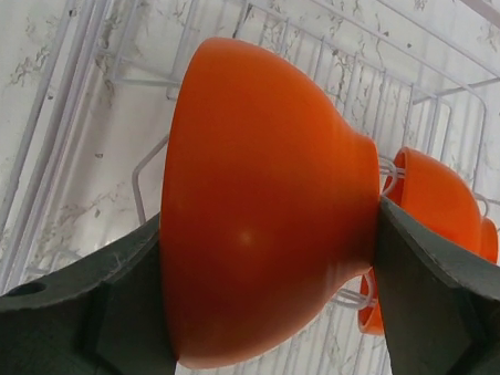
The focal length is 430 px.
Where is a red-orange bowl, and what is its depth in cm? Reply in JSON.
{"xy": [257, 133], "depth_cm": 11.1}
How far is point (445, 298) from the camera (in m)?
0.075
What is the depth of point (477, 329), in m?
0.063
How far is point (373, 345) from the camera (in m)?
0.343
